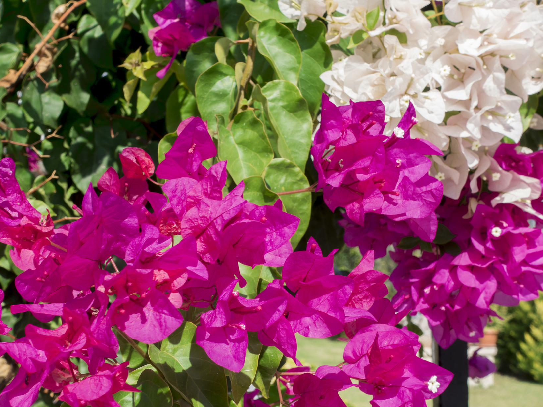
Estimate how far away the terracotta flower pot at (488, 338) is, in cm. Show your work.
Endpoints: (479, 338), (497, 338)
Actual span ≈ 7.7 cm
Span in pixels = 497 − 479 = 18 px
Focal length ≈ 1670 px
Depth = focal length × actual span / span in pixels = 1670 × 7.7 / 18 = 714.4 cm
